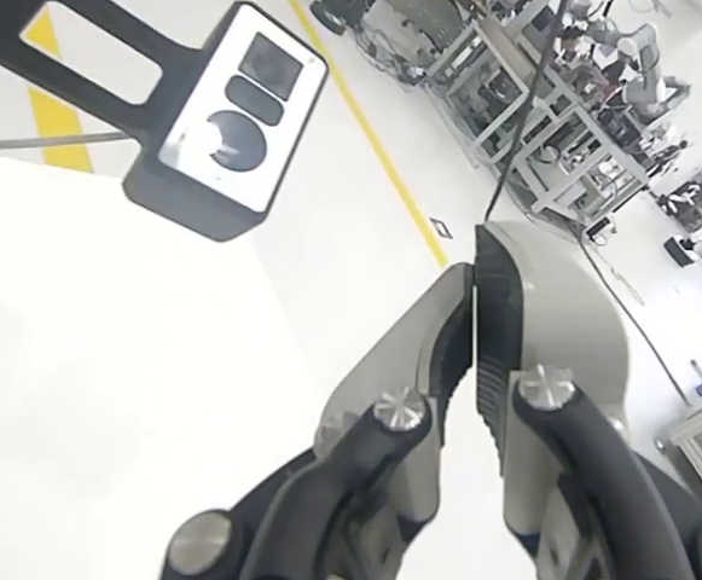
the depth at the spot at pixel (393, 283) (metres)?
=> 2.13 metres.
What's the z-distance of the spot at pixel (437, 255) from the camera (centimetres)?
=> 252 centimetres.
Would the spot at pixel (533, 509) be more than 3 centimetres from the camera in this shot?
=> Yes.
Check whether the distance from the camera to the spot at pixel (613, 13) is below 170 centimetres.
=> No.
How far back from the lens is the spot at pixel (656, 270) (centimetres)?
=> 497 centimetres.
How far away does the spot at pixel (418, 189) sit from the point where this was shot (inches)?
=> 112 inches.
